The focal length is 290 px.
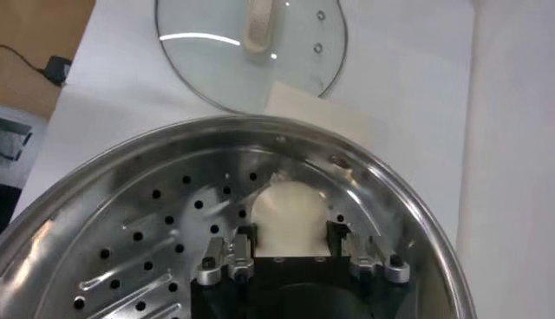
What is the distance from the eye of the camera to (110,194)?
203 mm

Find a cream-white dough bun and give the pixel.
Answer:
(294, 212)

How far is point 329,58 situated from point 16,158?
2.734 ft

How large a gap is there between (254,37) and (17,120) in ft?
2.52

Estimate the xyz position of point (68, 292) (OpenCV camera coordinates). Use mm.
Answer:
(-146, 88, 195)

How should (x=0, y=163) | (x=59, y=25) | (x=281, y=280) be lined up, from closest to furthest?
(x=281, y=280) → (x=0, y=163) → (x=59, y=25)

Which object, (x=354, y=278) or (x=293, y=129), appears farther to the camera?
(x=293, y=129)

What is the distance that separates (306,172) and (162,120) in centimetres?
23.1

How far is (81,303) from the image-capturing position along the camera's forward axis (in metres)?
0.20

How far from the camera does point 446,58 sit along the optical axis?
49.3 cm

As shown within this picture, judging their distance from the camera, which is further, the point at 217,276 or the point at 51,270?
the point at 51,270

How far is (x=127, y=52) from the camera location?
38.4cm

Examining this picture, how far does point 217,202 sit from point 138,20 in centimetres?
31.8

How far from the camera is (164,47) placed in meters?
0.40

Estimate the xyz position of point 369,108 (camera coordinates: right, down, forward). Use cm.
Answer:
(14.0, -8.7, 44.4)

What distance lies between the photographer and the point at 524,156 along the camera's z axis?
0.39 metres

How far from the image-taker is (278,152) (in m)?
0.23

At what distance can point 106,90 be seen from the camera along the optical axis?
0.37 meters
